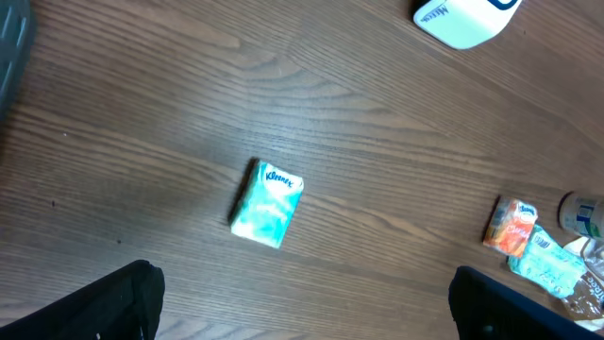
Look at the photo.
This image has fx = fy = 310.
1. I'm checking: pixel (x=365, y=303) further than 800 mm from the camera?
no
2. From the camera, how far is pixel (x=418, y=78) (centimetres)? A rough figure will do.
37 cm
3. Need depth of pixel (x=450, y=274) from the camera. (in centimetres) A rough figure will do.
42 cm
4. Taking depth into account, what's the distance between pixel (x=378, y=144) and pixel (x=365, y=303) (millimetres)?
199 mm
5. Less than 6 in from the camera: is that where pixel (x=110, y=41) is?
no
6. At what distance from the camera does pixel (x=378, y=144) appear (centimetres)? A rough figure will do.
36 cm
